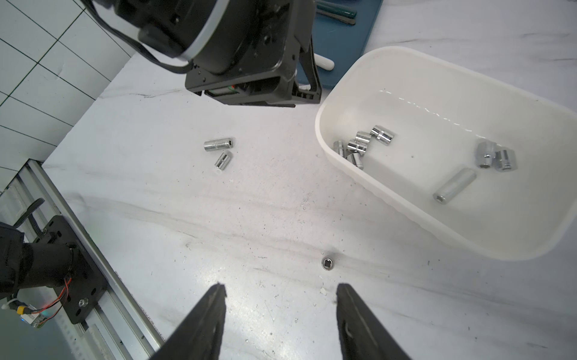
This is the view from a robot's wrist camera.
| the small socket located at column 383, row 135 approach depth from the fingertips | 22.6 centimetres. |
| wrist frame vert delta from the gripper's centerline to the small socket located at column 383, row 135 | 1.1 centimetres up. |
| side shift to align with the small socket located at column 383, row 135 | 14.5 centimetres to the right. |
